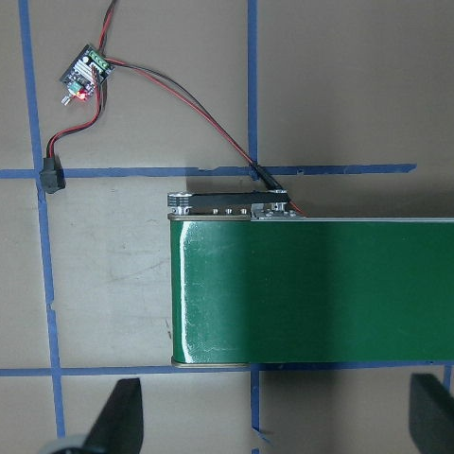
Prompt: To grab the black connector at (51, 174), do I steer left or right?
Response: left

Prompt: Need depth of the black connector at (51, 174) from the camera. (in centimeters) Roughly is fine.
Response: 47

Prompt: Using the camera on the wrist, should the hand be nudged up or down to point right at the black connector at (51, 174)?
Response: up

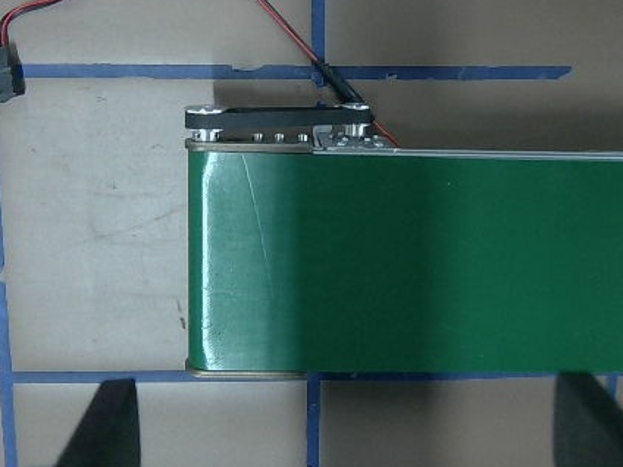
Prompt: To grab the black connector at (5, 71), do I steer left or right?
Response: left

Prompt: Need depth of the black connector at (5, 71) from the camera. (in centimeters) Roughly is fine.
Response: 47

Prompt: Using the camera on the wrist, should the hand be nudged up or down to point right at the black connector at (5, 71)?
Response: up

